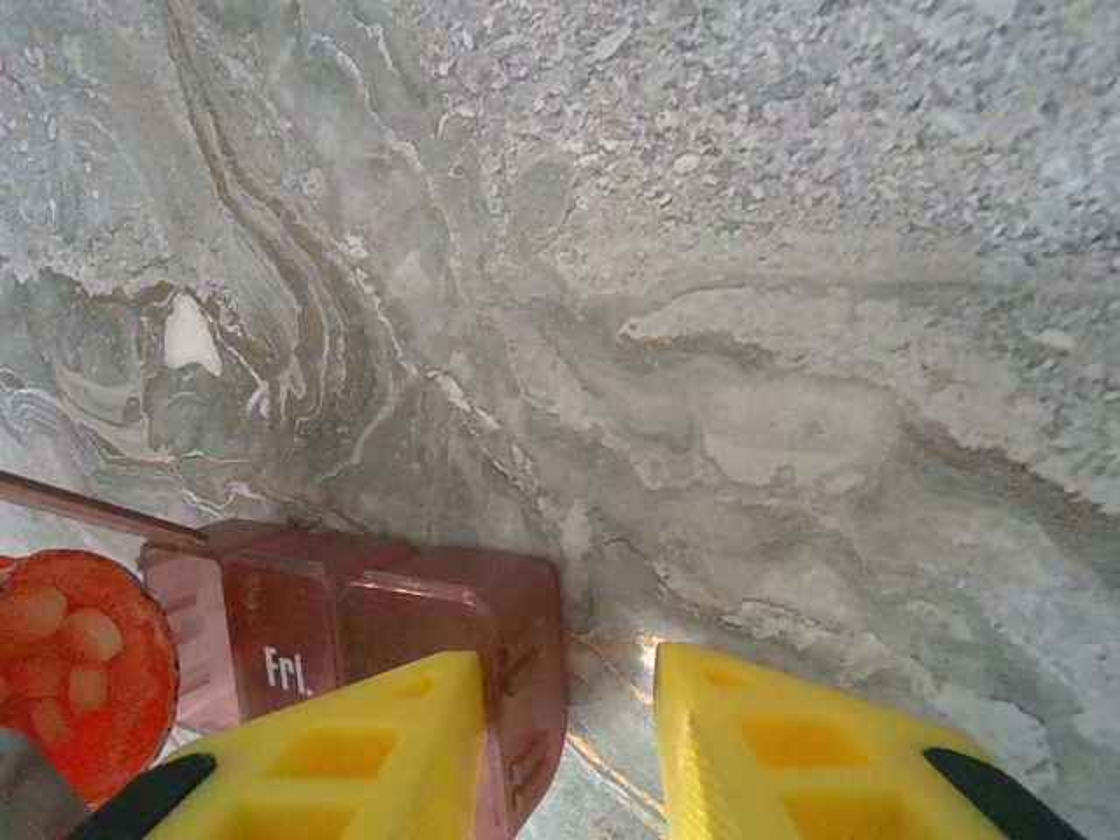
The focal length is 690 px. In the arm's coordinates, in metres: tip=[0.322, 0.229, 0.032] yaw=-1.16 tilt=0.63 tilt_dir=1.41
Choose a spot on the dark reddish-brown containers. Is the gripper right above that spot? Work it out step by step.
Dark reddish-brown containers: at (438, 613)
Spot straight below the gripper: (624, 634)
Offset right in the picture ≈ -0.020 m
Offset up in the picture ≈ 0.007 m
Picture right, in the arm's axes = (cos(yaw), sin(yaw)) = (cos(-1.16), sin(-1.16)) = (0.399, -0.917)
Picture up, in the arm's axes = (-sin(yaw), cos(yaw)) = (0.917, 0.399)
Move = offset right × picture right + offset up × picture up = -0.020 × (0.399, -0.917) + 0.007 × (0.917, 0.399) = (-0.002, 0.021) m
Goal = tip + move = (0.322, 0.229) + (-0.002, 0.021) = (0.320, 0.250) m
Distance to move = √((-0.002)² + 0.021²) = 0.021 m
Lined up (within 0.02 m)? 0.021 ≥ 0.02, so no
